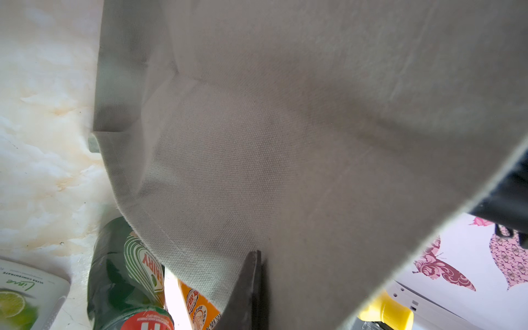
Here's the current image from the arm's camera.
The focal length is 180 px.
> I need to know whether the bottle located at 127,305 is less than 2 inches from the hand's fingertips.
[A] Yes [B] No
B
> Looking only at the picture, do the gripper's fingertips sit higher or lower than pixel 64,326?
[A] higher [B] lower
A
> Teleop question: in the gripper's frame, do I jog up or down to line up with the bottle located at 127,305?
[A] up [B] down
B
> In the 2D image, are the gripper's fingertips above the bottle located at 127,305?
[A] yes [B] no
A
